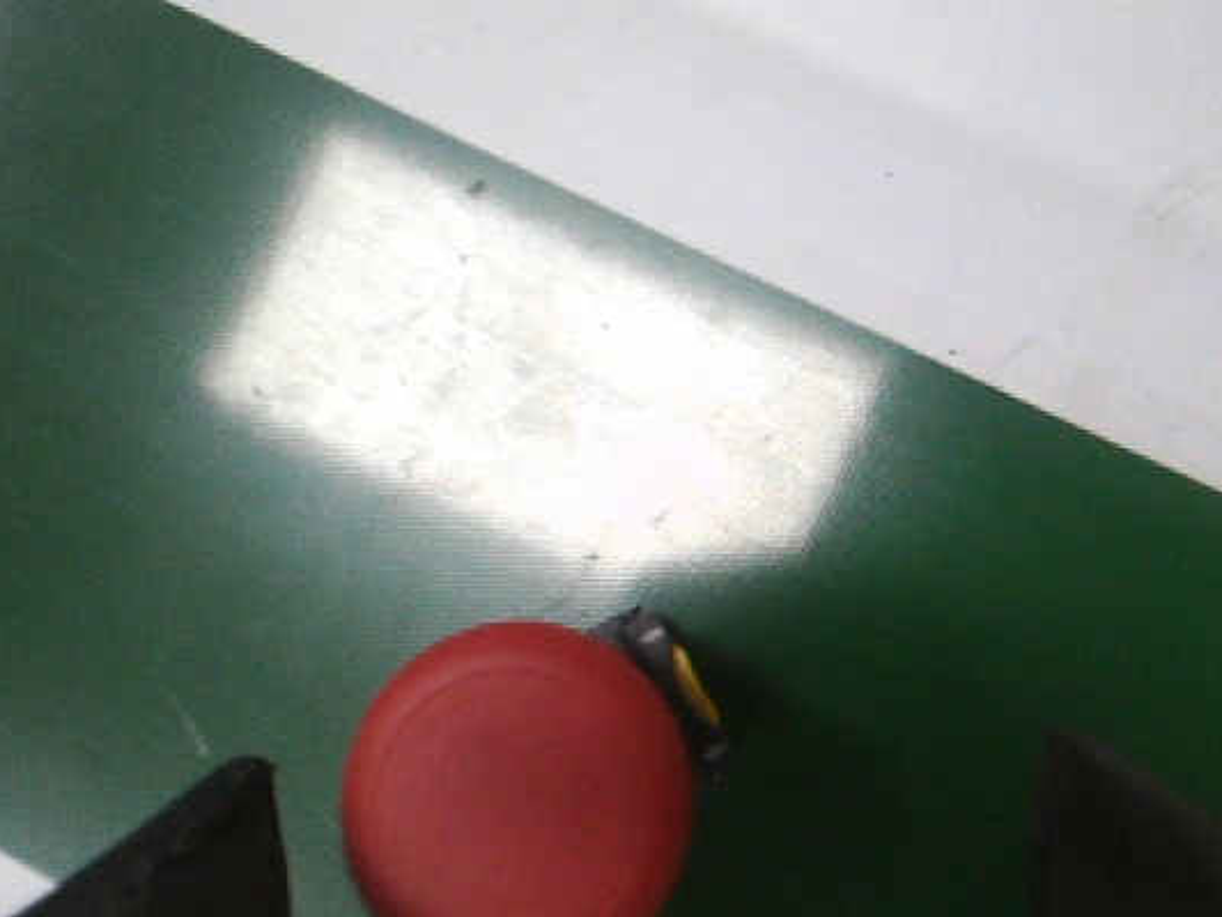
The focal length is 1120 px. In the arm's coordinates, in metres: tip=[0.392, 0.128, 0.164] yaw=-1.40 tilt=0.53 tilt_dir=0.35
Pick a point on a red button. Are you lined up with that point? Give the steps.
Red button: pixel (520, 782)
Spot straight below the gripper: (668, 833)
Gap right in the image ≈ -0.013 m
Gap up in the image ≈ 0.006 m
Image right, in the arm's axes = (cos(yaw), sin(yaw)) = (cos(-1.40), sin(-1.40)) = (0.170, -0.985)
Image up, in the arm's axes = (-sin(yaw), cos(yaw)) = (0.985, 0.170)
Move = gap right × image right + gap up × image up = -0.013 × (0.170, -0.985) + 0.006 × (0.985, 0.170) = (0.004, 0.014) m
Goal = tip + move = (0.392, 0.128) + (0.004, 0.014) = (0.396, 0.142) m
Length of the move = √(0.004² + 0.014²) = 0.015 m
Lined up (within 0.02 m)? 0.015 < 0.02, so yes
